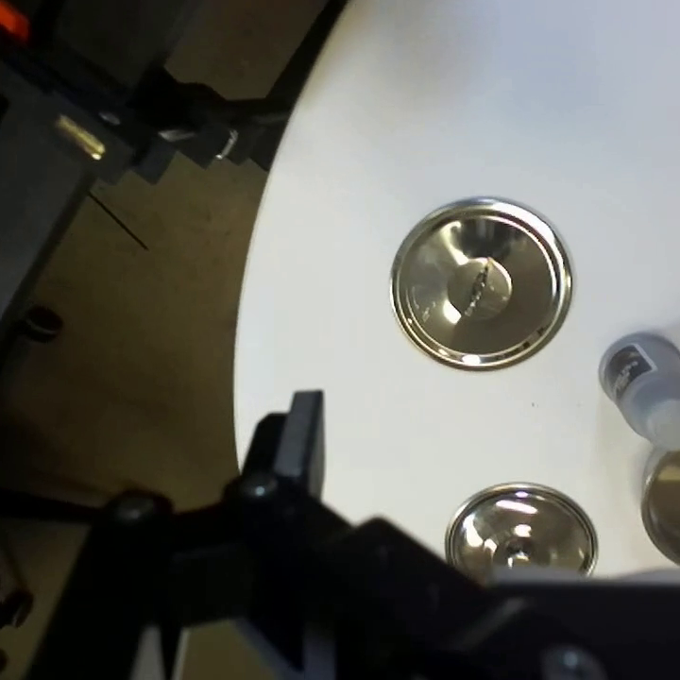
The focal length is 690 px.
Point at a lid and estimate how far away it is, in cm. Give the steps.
Position in the image: (482, 281)
Edge pixels: (391, 283), (569, 283)
Apparent size = 569 − 391 = 178 px
Physical size ≈ 9.9 cm
Distance = focal length × physical size / apparent size = 690 × 9.9 / 178 = 38.4 cm
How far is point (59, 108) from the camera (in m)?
0.254
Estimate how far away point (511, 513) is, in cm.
43.0
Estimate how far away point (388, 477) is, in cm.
43.8
